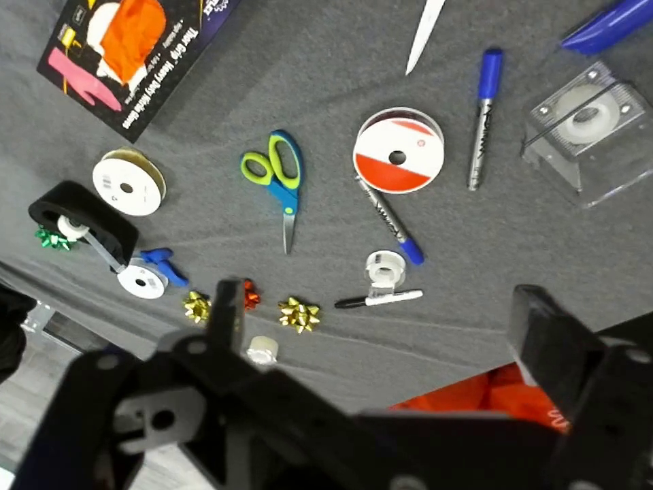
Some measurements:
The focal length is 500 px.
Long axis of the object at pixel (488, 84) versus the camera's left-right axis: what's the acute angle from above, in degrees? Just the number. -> 84
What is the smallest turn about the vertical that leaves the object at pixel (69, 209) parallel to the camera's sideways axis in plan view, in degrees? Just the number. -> 41
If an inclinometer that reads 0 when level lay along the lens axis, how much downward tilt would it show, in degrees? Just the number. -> 46
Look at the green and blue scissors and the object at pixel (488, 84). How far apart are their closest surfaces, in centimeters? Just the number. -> 20
